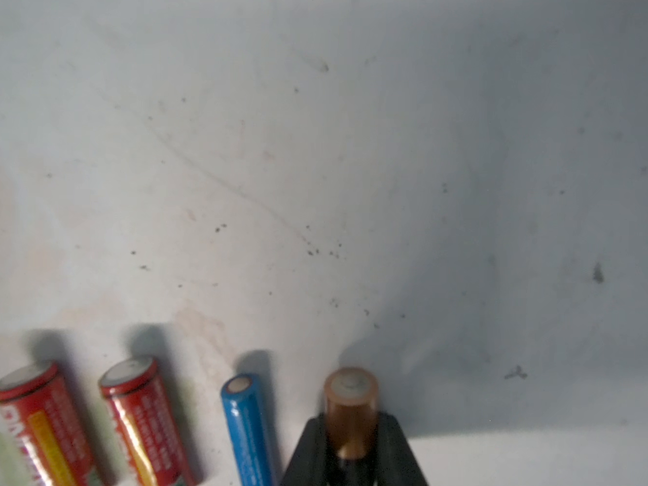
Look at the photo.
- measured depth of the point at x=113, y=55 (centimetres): 8
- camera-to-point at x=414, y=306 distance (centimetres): 9
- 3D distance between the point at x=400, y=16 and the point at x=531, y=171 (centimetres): 4
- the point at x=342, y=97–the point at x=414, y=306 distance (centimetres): 5
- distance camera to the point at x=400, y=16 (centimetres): 7
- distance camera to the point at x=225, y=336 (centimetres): 9
